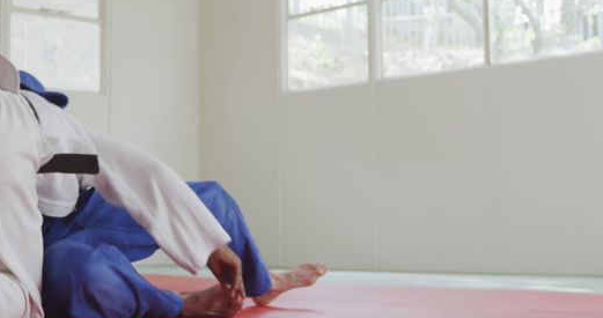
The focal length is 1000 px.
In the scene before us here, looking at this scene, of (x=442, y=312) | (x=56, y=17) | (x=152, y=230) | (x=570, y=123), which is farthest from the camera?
(x=56, y=17)

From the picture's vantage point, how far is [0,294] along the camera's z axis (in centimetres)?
220

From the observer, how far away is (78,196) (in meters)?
2.57

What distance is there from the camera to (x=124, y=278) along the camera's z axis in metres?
2.53

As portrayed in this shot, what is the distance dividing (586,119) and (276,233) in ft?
9.90

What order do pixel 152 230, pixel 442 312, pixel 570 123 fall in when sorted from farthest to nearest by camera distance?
pixel 570 123 > pixel 442 312 > pixel 152 230

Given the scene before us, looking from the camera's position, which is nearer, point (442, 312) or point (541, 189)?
point (442, 312)

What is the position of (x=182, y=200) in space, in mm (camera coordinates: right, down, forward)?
(-300, 105, 2492)

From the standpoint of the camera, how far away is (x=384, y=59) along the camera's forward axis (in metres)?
8.30

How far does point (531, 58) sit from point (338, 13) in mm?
1910

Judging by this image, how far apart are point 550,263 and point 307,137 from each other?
2.47 metres

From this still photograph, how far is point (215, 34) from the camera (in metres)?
9.57

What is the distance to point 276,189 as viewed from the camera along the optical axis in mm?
8982

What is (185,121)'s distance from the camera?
9.56 metres

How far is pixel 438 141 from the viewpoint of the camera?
7844mm

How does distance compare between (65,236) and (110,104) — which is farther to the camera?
(110,104)

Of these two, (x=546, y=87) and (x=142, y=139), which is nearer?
(x=546, y=87)

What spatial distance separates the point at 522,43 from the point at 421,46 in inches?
34.5

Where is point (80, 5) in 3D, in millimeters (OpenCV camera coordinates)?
(-1981, -1385, 8768)

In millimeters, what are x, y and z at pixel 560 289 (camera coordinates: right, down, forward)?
(1257, 639, 5081)

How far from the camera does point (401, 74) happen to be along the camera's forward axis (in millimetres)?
8189

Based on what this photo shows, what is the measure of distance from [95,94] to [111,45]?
1.59ft

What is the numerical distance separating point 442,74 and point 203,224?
5.57 meters
